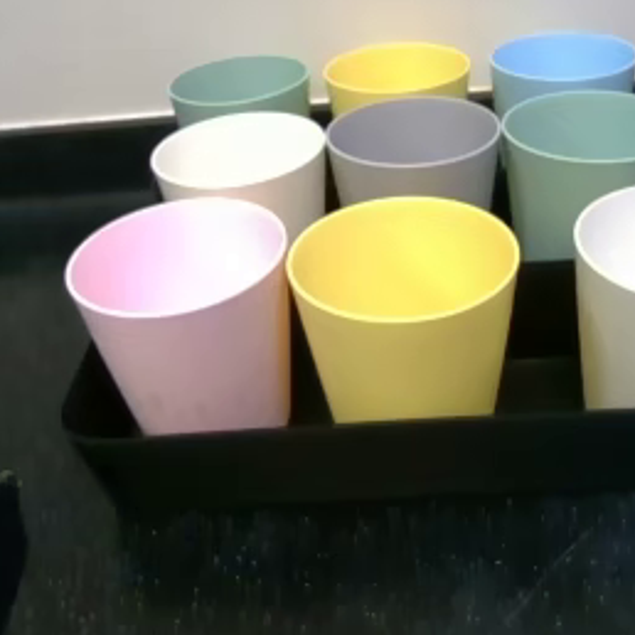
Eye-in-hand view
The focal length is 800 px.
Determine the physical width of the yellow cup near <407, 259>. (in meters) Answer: 0.075 m
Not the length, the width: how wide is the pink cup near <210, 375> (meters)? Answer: 0.074 m
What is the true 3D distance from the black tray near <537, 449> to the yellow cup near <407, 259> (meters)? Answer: 0.099 m
